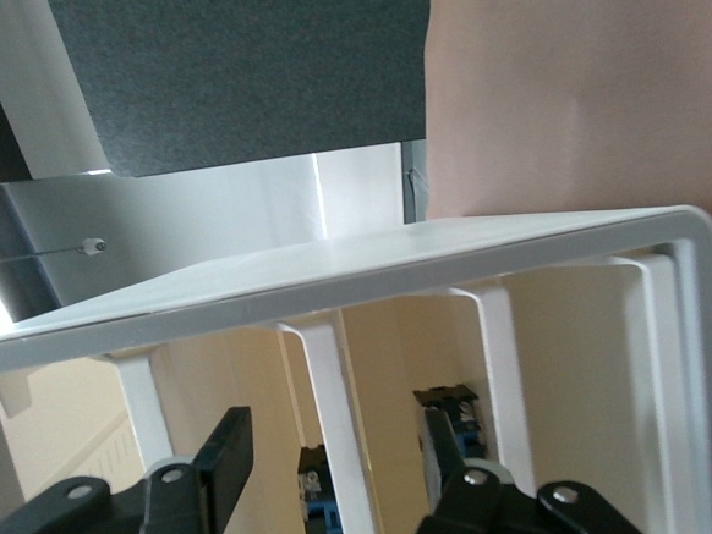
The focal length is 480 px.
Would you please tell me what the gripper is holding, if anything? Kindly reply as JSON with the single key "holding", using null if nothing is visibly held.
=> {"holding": null}
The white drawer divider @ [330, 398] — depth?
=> 17.4cm
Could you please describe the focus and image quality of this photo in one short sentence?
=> The photo is a little soft and grainy, but the main shapes are clear.
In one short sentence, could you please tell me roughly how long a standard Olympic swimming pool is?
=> A standard Olympic swimming pool is 50 metres long.
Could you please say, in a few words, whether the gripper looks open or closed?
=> It looks open.
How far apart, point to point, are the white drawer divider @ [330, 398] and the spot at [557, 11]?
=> 25.2cm
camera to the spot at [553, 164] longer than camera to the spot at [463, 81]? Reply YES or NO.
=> NO
